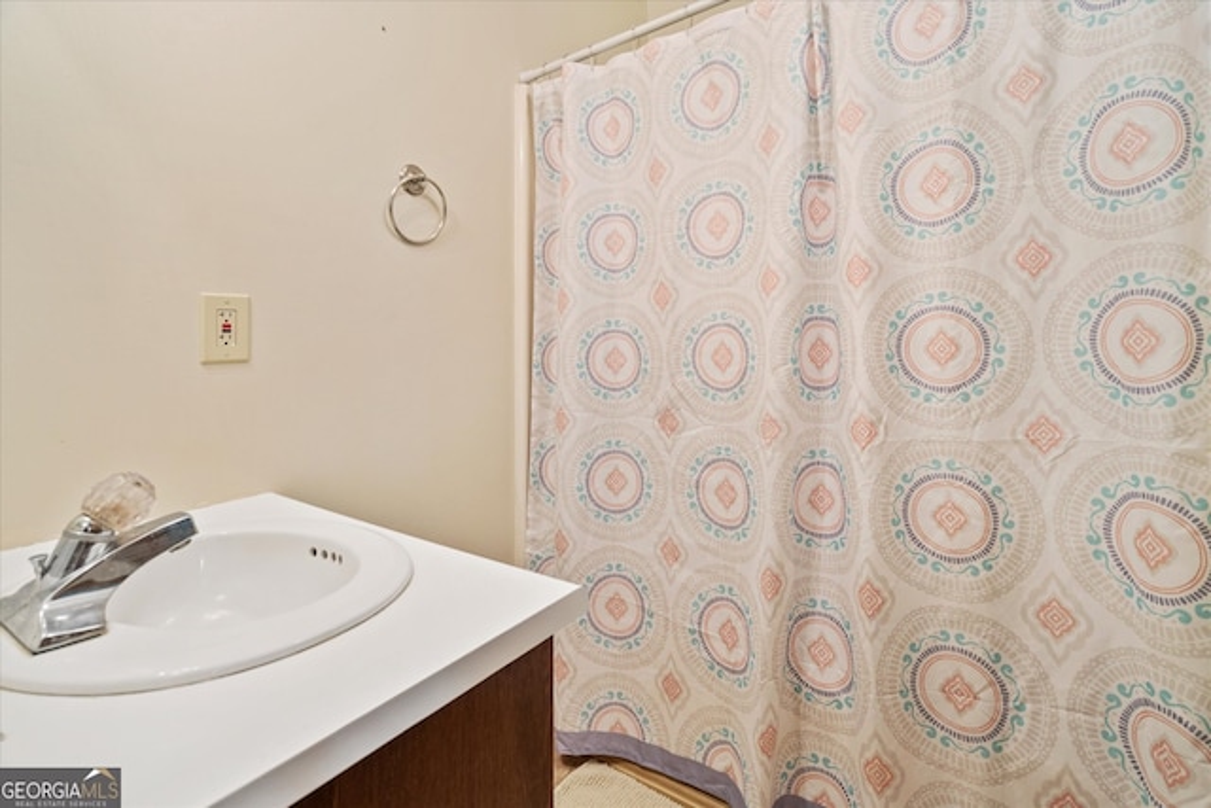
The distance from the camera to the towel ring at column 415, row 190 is 4 feet.
